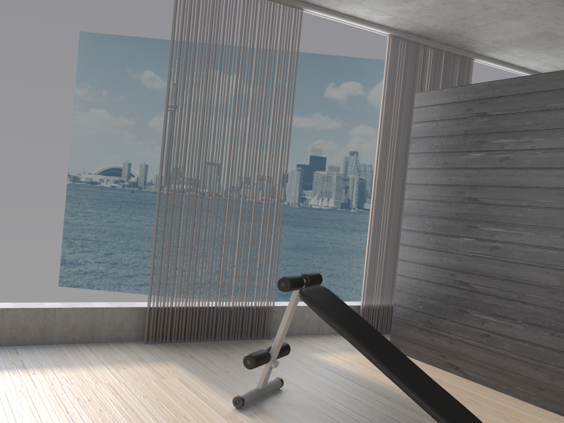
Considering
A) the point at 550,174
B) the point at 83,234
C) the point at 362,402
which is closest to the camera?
the point at 362,402

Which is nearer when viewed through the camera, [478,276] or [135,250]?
[478,276]

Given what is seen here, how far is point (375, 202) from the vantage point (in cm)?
543

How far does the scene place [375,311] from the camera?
5.48 metres

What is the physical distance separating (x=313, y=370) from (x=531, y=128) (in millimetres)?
2190

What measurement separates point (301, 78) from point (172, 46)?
30.5 metres

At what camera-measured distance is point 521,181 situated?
4041 millimetres

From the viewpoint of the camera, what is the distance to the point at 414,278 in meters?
4.81

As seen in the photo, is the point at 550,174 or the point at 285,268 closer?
the point at 550,174

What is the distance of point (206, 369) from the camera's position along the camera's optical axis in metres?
3.85

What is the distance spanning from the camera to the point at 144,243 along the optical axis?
1336 inches

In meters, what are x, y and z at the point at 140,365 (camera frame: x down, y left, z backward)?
(1.00, 0.92, -3.80)

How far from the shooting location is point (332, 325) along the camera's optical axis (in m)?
3.03

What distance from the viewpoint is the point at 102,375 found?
3.52m

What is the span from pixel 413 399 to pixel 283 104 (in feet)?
8.98

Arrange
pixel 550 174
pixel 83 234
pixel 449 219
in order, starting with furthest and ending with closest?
1. pixel 83 234
2. pixel 449 219
3. pixel 550 174

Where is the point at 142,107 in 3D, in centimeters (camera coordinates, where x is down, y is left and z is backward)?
(-594, 803, -3380)

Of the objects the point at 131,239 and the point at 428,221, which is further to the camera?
the point at 131,239

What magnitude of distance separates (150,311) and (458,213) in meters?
2.41

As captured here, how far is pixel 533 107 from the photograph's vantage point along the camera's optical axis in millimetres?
4009

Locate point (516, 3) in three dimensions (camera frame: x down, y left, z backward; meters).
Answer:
(-1.54, -1.73, -4.48)

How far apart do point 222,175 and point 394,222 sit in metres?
28.9

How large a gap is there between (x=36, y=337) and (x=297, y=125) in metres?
30.8
